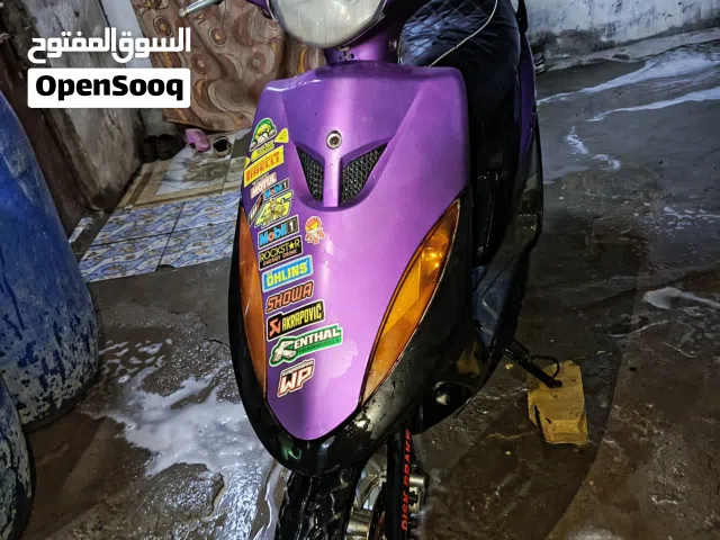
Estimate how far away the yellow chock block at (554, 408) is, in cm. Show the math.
Endpoints: (563, 361), (562, 444)
True size ≈ 19.0 cm
Size in pixels = √((563 − 562)² + (444 − 361)²) = 83 px
Focal length ≈ 640 px
Depth = focal length × true size / size in pixels = 640 × 19.0 / 83 = 146.5 cm
